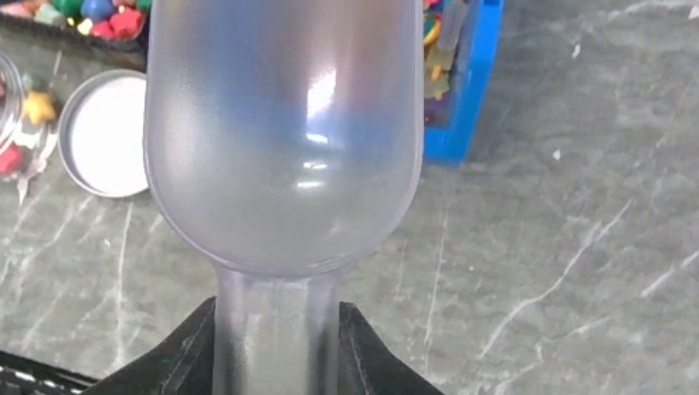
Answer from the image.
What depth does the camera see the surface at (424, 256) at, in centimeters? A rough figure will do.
39 centimeters
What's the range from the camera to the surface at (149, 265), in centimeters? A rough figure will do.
40 centimeters
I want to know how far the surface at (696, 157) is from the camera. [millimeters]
390 millimeters
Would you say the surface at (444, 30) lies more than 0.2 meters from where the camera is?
yep
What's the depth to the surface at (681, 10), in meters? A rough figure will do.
0.40 meters
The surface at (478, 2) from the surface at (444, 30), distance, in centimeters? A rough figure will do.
5 centimeters
